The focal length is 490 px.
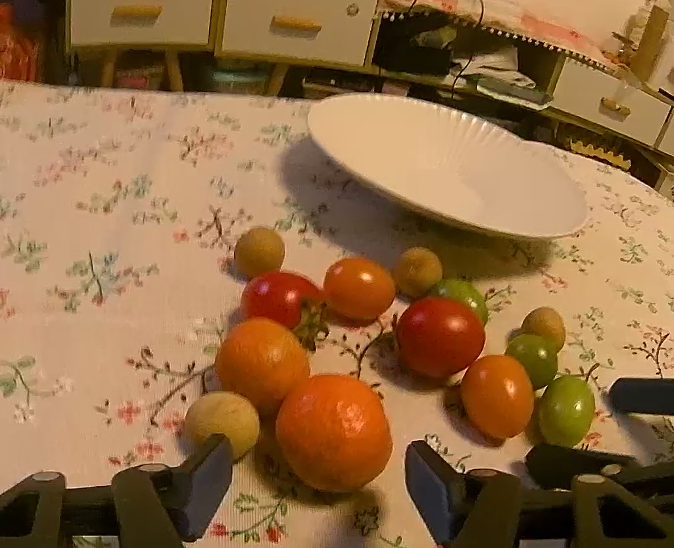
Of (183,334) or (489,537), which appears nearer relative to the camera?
(489,537)

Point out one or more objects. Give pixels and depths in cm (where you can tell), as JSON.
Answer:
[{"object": "empty white plate", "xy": [448, 175], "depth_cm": 38.2}, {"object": "large orange", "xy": [333, 431], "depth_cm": 15.1}, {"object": "pale round fruit", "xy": [223, 422]}, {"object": "green tomato", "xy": [567, 410], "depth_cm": 19.5}]

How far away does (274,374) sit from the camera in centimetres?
17.3

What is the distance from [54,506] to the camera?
0.237 feet

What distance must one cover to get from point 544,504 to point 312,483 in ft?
0.293

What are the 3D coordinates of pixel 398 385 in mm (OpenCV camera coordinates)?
(28, 49, 215)

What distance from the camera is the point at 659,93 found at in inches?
50.52

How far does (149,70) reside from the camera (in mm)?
1145

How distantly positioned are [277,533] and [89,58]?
1335mm

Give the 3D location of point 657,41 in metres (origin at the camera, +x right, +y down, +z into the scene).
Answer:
(1.002, -0.766, 1.175)

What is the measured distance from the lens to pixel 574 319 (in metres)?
0.276

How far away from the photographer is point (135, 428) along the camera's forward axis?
0.562 feet

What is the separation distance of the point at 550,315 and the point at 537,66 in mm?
1282

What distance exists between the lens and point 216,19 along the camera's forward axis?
1.052 m

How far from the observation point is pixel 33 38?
40.98 inches

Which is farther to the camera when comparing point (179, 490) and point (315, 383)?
point (315, 383)

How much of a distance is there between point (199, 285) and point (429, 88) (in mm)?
1195

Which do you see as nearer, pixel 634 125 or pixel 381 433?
pixel 381 433
